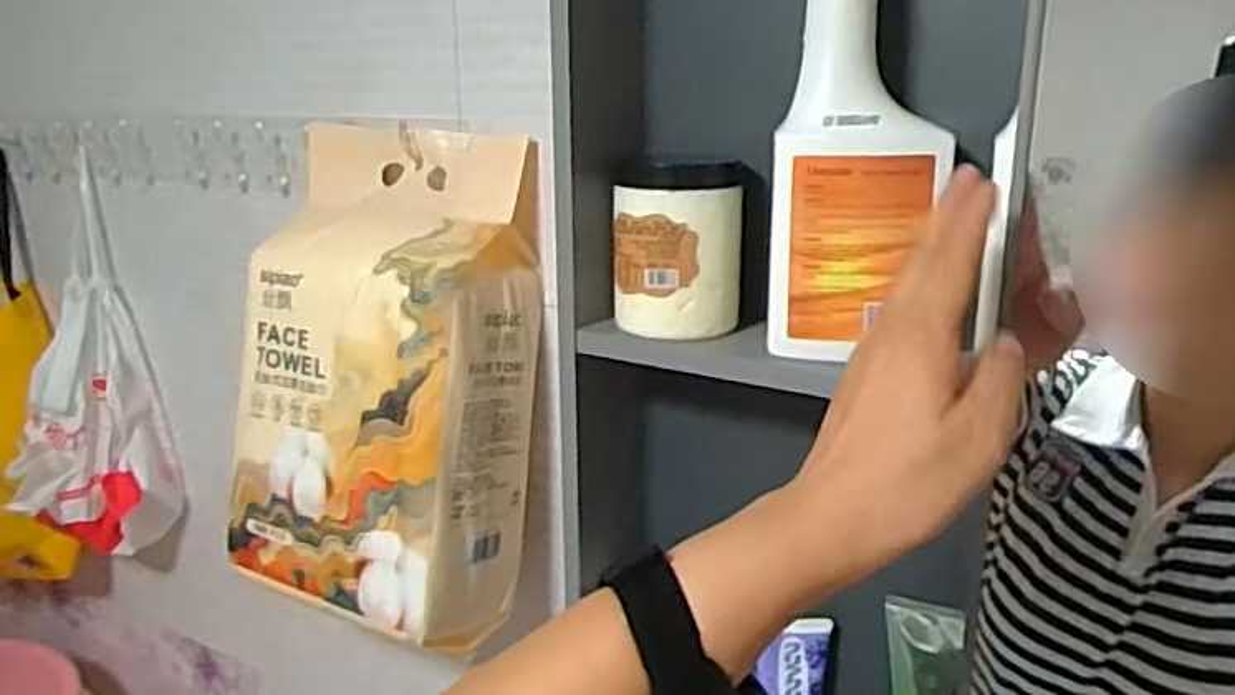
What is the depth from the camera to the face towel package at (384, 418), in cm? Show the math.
Edges: (410, 126), (368, 626)
Actual size across the view ≈ 36.3 cm
Size in the image = √((410 − 368)² + (626 − 126)²) = 502 px
Focal length ≈ 950 px
Depth = focal length × actual size / size in the image = 950 × 36.3 / 502 = 68.7 cm
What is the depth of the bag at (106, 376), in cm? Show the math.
Edges: (87, 157), (8, 509)
Actual size across the view ≈ 35.3 cm
Size in the image = √((87 − 8)² + (509 − 157)²) = 361 px
Depth = focal length × actual size / size in the image = 950 × 35.3 / 361 = 92.9 cm
